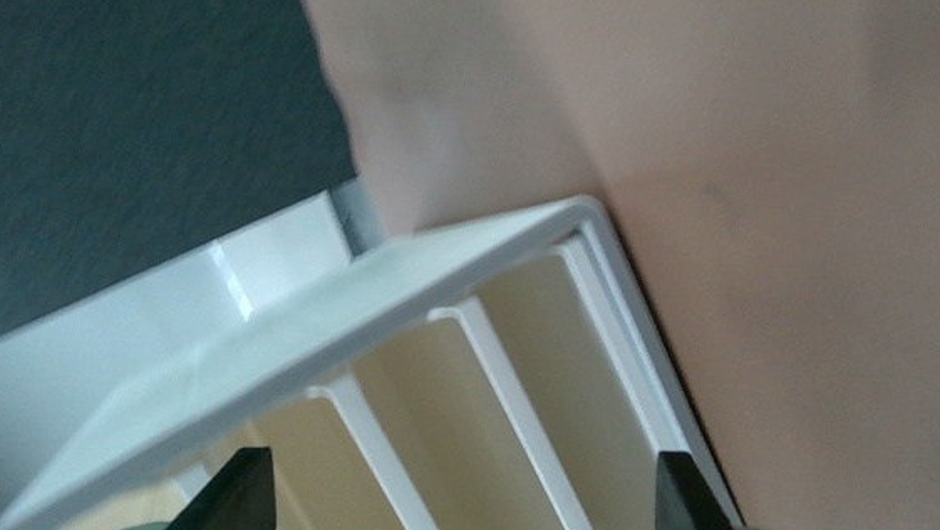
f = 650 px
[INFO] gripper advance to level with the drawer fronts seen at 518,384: 14.7 cm
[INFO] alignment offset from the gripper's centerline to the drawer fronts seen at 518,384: right by 1.6 cm, down by 2.0 cm
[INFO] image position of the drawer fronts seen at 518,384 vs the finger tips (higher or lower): higher
